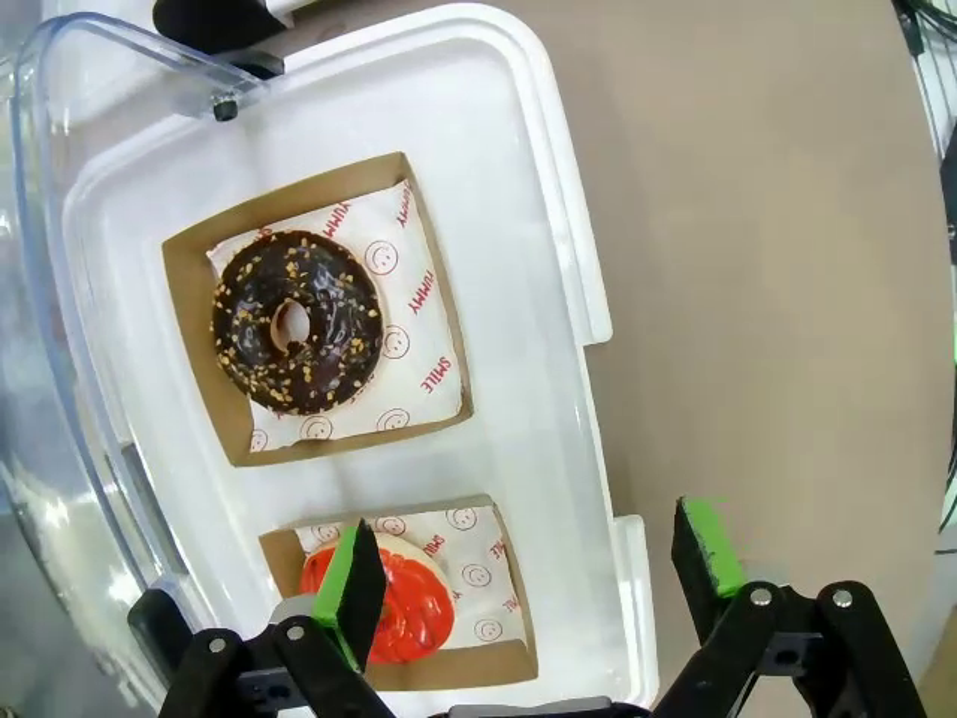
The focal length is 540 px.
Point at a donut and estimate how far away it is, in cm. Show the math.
Pixel: (290, 268)
Endpoints: (297, 231), (297, 413)
Apparent span = 413 − 231 = 182 px
Real span ≈ 9.2 cm
Depth = focal length × real span ÷ apparent span = 540 × 9.2 ÷ 182 = 27.3 cm
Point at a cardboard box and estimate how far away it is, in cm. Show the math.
Pixel: (190, 275)
Endpoints: (281, 189), (355, 448)
Apparent span = √((355 − 281)² + (448 − 189)²) = 269 px
Real span ≈ 13.8 cm
Depth = focal length × real span ÷ apparent span = 540 × 13.8 ÷ 269 = 27.7 cm
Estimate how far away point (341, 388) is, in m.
0.26
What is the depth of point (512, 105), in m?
0.25
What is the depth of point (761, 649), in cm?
7.4
